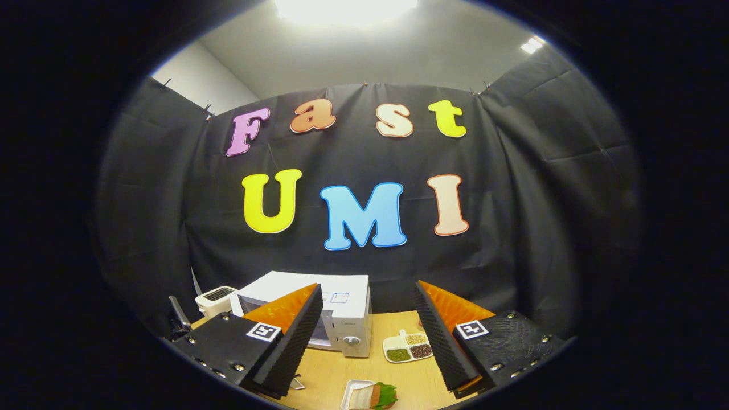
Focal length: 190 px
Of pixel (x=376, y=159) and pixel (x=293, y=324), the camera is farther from pixel (x=376, y=159).
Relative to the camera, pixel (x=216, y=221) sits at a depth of 0.68 m.
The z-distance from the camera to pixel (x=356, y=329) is 0.35 m.
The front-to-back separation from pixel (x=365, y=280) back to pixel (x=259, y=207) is 0.12 m.
